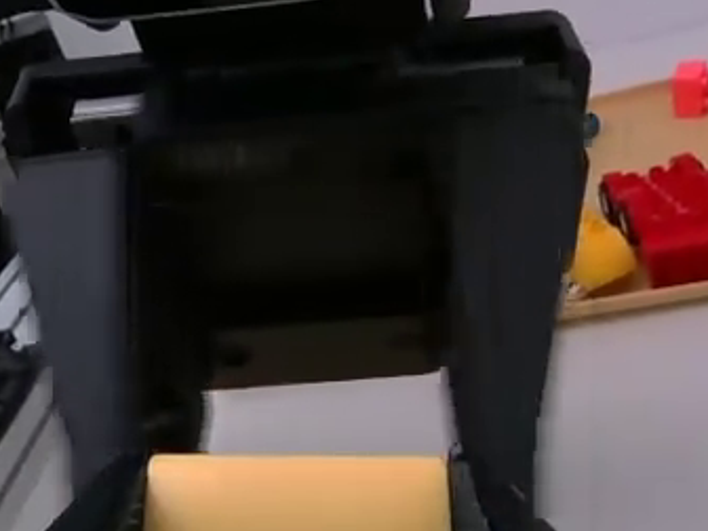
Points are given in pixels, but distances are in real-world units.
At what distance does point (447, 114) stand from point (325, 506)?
0.218ft

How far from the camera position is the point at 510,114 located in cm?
12.6

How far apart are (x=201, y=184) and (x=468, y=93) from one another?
0.154ft

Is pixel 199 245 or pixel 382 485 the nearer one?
pixel 382 485

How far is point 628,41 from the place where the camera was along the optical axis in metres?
0.78

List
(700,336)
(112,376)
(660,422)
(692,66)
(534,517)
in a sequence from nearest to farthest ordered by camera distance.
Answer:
1. (534,517)
2. (112,376)
3. (660,422)
4. (700,336)
5. (692,66)

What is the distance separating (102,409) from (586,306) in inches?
15.60

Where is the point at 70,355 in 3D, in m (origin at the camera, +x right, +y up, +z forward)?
(-0.040, -0.012, 0.114)

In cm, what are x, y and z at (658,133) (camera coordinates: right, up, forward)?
(22.3, 9.8, 61.9)

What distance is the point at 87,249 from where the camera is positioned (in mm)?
120

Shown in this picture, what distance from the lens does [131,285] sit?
0.393 feet

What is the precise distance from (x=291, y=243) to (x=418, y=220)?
2.3cm

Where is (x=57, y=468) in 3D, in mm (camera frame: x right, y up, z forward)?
(-182, -124, 507)

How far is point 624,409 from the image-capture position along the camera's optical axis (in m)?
0.42

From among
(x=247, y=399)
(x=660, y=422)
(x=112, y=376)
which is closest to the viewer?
(x=112, y=376)

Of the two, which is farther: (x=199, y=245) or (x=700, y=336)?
(x=700, y=336)

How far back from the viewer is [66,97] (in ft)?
0.47

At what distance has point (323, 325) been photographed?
0.16 metres

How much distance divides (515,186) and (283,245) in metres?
0.04

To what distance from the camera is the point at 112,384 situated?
0.368 ft

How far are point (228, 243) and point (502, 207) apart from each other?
0.05 m

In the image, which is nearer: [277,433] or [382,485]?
[382,485]

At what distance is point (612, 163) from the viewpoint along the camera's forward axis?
0.60m
